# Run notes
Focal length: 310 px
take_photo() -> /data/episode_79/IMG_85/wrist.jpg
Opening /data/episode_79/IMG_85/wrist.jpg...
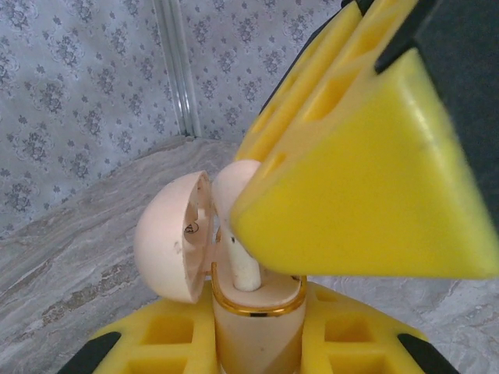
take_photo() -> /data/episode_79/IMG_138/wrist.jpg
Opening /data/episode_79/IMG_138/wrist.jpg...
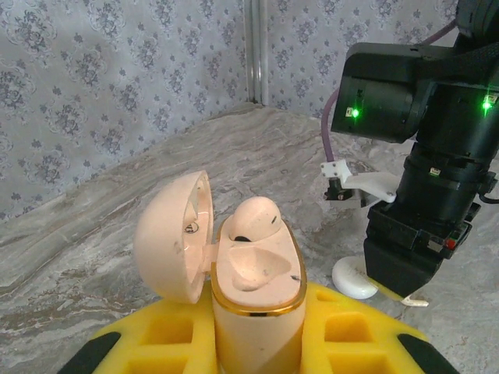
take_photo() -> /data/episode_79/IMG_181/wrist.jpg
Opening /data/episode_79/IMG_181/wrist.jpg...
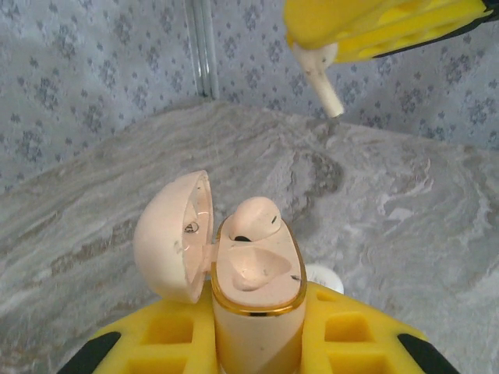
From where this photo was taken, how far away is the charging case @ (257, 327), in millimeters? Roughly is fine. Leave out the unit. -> 60
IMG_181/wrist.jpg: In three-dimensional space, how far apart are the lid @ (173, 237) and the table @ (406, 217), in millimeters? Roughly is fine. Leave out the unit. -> 364
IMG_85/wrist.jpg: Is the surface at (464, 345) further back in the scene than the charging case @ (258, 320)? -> Yes.
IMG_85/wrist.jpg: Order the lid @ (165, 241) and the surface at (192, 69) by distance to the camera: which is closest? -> lid @ (165, 241)
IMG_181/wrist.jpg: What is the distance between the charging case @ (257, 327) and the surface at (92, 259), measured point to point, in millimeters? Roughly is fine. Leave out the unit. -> 322
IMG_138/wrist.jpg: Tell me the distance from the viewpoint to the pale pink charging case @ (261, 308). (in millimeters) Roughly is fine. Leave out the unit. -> 61
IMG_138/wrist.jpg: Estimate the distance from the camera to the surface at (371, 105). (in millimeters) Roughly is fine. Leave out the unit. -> 225
